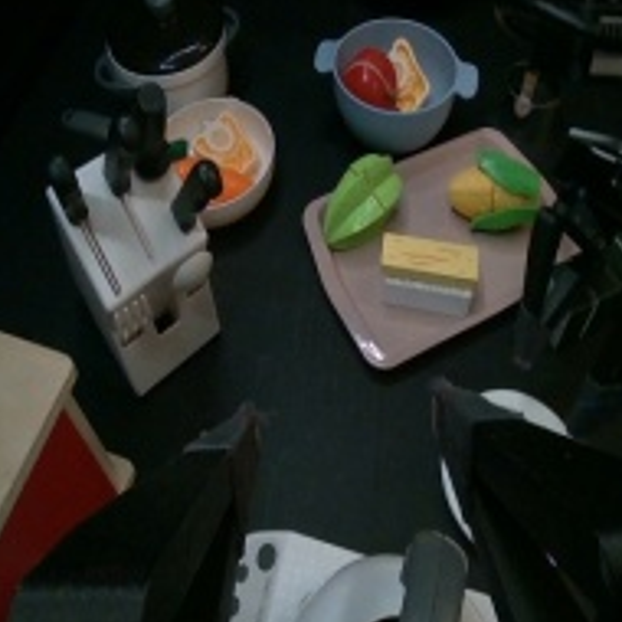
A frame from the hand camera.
- Please report the distance between the lens and the point at (103,610). Measure in inches. Number only.
= 2.8
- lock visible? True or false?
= False.
- Given the point at (289,126) and the point at (253,270), return the one farther from the camera.
= point at (289,126)
- how about the white knife block, is it farther than 30 inches from the camera
True or false?
= False.
